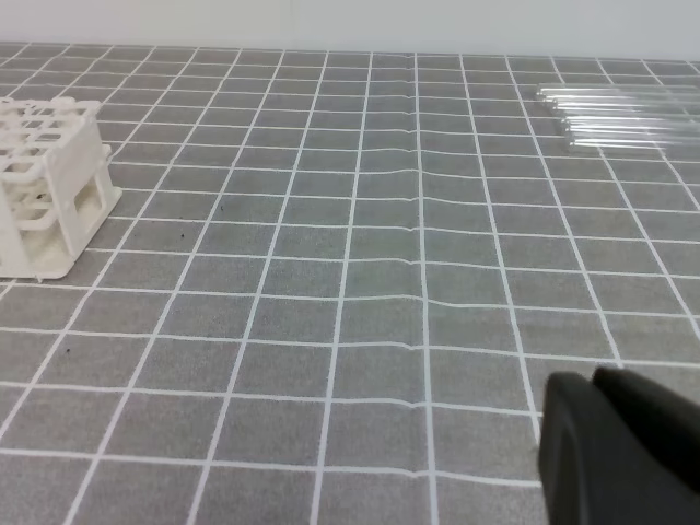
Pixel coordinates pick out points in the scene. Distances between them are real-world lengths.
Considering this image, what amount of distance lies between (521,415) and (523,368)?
3.1 centimetres

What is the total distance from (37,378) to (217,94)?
368 millimetres

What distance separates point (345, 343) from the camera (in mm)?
336

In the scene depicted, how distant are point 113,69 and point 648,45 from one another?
1.782ft

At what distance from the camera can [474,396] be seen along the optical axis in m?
0.307

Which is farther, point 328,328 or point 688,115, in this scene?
point 688,115

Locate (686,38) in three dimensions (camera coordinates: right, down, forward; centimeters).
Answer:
(35.4, -24.6, 68.0)

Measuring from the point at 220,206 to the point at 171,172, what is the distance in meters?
0.065

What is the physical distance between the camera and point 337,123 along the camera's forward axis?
1.839 feet

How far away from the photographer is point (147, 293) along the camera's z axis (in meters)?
0.371

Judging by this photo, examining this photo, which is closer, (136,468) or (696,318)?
(136,468)

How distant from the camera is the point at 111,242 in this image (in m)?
0.413

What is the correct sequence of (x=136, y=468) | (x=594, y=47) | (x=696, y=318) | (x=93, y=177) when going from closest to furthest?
(x=136, y=468) < (x=696, y=318) < (x=93, y=177) < (x=594, y=47)

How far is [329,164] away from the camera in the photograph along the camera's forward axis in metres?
0.499

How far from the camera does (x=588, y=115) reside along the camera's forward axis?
0.572m

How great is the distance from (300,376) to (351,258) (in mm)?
103

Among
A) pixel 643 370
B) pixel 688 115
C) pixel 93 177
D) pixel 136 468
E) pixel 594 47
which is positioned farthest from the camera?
pixel 594 47

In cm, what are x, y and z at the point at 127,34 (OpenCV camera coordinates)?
(-23.1, -27.1, 73.6)

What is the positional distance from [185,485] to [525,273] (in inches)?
8.78

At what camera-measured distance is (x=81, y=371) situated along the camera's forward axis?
322 millimetres

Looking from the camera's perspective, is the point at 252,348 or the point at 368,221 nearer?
the point at 252,348

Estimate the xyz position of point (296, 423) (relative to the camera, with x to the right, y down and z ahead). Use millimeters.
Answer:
(-18, 63, 295)

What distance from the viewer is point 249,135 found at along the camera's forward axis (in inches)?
21.26
